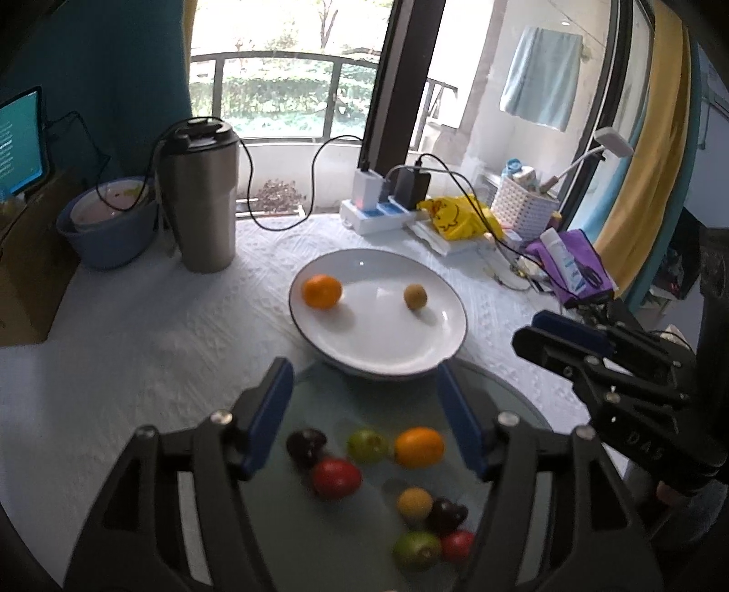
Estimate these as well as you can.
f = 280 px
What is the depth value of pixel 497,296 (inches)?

That's 14 in.

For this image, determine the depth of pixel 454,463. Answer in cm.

Close to 19 cm.

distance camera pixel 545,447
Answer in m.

Estimated at 0.06 m.

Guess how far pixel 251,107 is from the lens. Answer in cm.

About 139 cm.

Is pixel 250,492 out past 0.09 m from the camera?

yes

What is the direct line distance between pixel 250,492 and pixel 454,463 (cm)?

Best guess: 16 cm.

